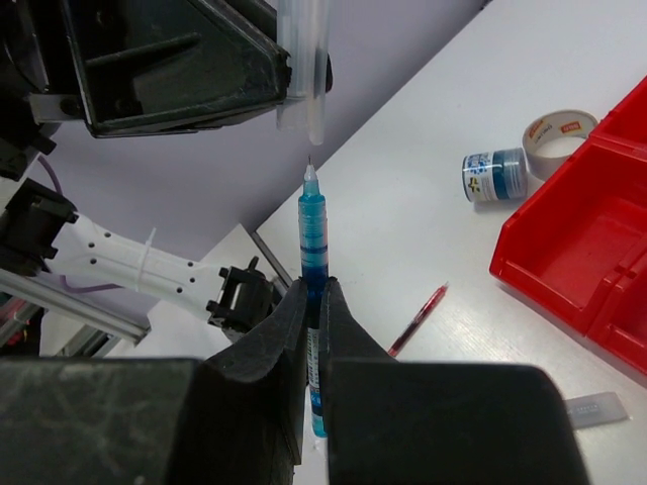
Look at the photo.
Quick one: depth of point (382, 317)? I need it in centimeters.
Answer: It's about 54.0 cm away.
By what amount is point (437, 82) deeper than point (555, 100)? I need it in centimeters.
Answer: Point (437, 82) is 16.4 cm farther back.
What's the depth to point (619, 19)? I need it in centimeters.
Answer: Close to 60.3 cm.
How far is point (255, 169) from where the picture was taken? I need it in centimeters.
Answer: I'd estimate 78.2 cm.
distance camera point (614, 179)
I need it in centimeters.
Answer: The camera is 44.2 cm from point (614, 179).
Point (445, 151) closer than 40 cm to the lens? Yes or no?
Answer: No
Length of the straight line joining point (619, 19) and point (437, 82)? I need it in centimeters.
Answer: ~28.5 cm
